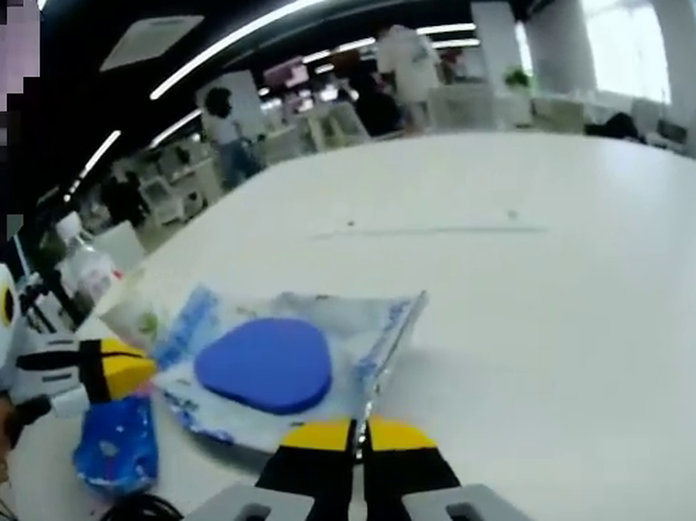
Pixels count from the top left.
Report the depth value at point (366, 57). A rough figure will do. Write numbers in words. two hundred fifty-seven centimetres
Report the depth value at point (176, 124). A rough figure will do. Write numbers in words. four hundred fifty-eight centimetres
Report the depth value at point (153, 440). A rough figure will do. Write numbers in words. fifteen centimetres
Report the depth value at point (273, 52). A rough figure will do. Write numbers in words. four hundred thirty-six centimetres
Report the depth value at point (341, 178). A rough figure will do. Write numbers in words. fifty-nine centimetres
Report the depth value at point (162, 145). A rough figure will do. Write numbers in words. four hundred sixty centimetres
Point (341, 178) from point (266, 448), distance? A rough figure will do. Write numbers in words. fifty-three centimetres
